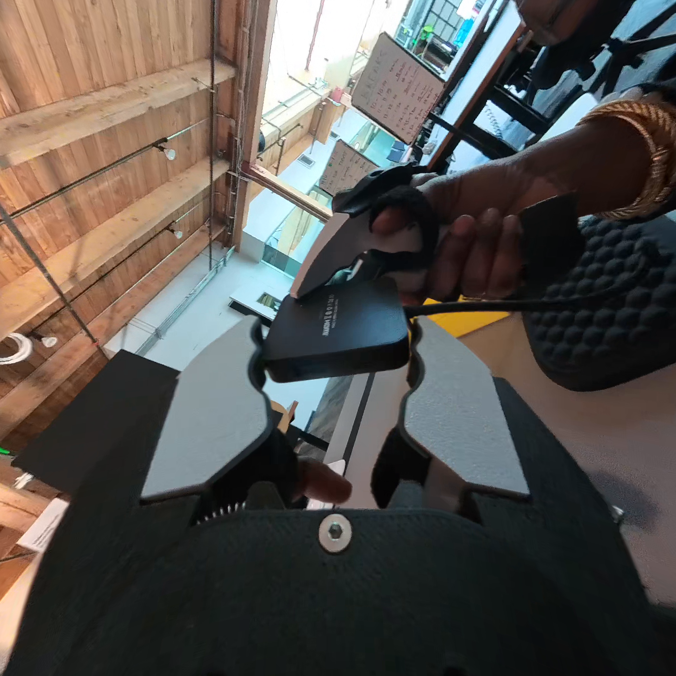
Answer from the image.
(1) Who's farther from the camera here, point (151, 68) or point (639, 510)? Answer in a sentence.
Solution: Seen from the camera, of point (151, 68) and point (639, 510) the further one is point (151, 68).
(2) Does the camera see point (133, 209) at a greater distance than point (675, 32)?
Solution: yes
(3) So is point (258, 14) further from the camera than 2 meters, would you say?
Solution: yes
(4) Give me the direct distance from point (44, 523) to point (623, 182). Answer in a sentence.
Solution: Point (623, 182) lies at a distance from point (44, 523) of about 3.16 meters.
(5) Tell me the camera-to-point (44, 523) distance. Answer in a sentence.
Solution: Looking through the camera, point (44, 523) is about 1.97 meters away.
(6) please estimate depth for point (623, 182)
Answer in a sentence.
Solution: From the lens, point (623, 182) is about 0.17 meters away.
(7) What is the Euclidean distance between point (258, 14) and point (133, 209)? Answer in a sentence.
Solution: The distance separating point (258, 14) and point (133, 209) is roughly 2.62 meters.
